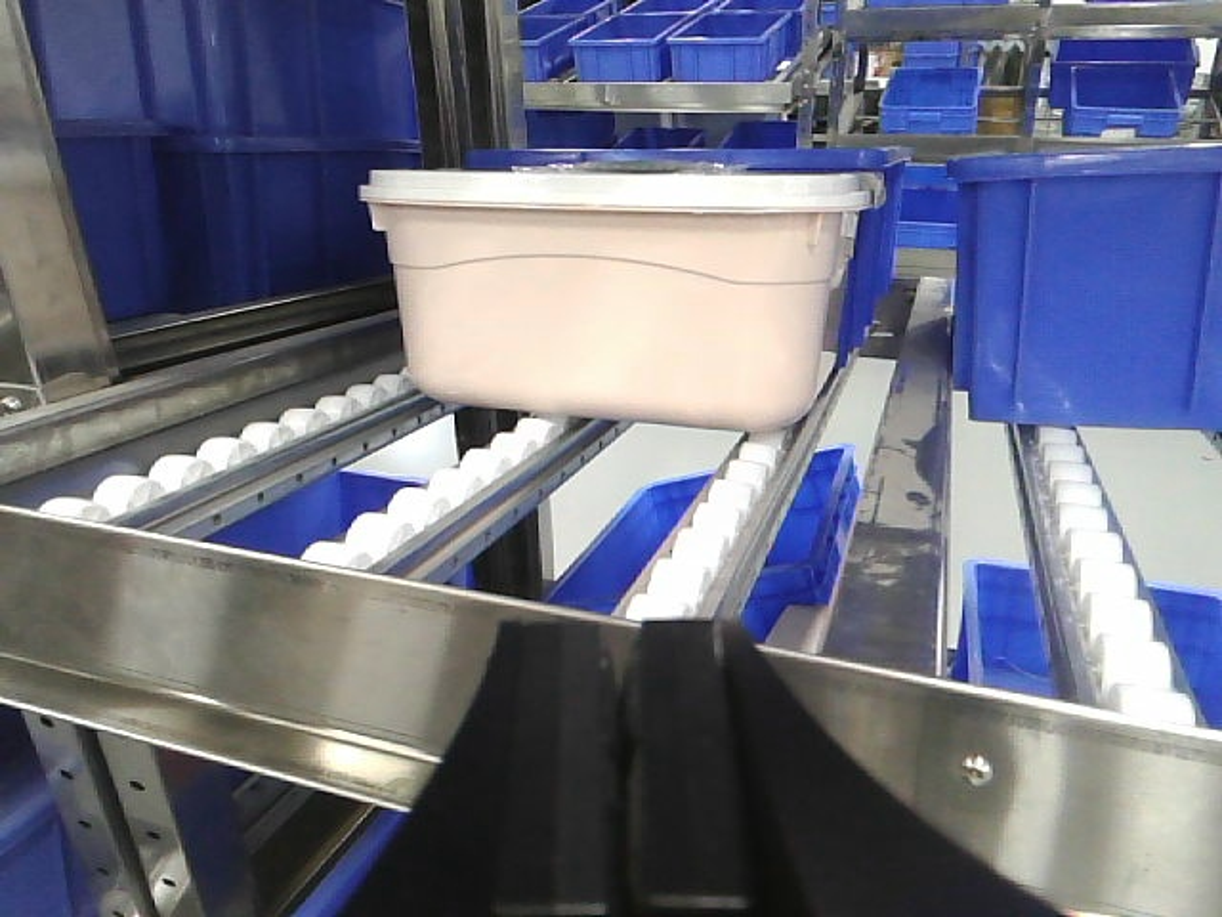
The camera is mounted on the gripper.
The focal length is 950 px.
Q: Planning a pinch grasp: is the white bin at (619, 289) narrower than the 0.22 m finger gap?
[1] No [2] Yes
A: [2] Yes
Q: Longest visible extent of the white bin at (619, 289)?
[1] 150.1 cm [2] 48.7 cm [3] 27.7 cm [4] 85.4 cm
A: [3] 27.7 cm
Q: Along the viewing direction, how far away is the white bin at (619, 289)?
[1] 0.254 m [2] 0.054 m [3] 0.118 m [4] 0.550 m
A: [4] 0.550 m
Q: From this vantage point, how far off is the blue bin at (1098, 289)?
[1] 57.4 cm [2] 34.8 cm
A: [1] 57.4 cm
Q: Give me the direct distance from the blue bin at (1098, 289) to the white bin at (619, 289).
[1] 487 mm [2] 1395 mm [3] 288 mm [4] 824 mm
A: [3] 288 mm
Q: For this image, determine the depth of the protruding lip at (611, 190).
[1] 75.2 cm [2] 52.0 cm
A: [2] 52.0 cm
